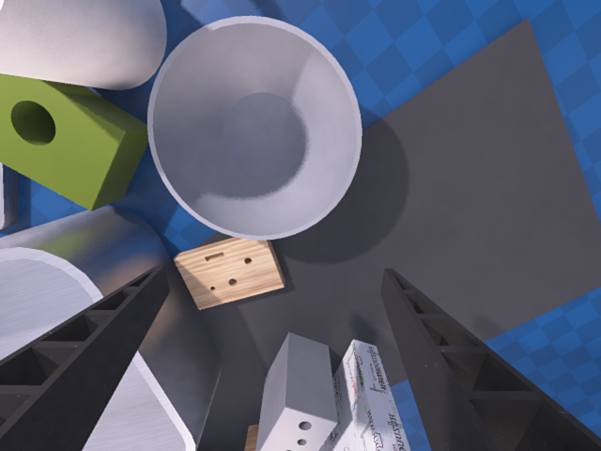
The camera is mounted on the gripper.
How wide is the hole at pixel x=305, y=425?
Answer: 0.9 centimeters
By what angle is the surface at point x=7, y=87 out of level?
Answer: 0°
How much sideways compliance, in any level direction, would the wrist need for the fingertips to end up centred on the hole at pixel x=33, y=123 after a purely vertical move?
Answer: 15.9 centimeters
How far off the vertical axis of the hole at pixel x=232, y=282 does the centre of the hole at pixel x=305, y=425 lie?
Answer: 9.7 centimeters
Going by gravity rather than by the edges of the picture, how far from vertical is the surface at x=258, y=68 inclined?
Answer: 42°
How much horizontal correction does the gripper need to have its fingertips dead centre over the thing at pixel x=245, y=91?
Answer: 5.3 centimeters
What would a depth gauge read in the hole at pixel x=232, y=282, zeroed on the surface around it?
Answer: 0.8 centimeters
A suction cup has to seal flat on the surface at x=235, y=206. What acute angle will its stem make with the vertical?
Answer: 56°
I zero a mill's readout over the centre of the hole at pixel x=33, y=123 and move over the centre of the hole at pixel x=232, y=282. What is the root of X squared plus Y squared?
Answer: 16.0 centimeters
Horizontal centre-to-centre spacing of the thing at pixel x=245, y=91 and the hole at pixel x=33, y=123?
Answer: 13.3 centimeters
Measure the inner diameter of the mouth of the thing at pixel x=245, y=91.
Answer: 11.3 centimeters
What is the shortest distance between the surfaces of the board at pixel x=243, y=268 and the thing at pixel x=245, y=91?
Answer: 2.3 centimeters
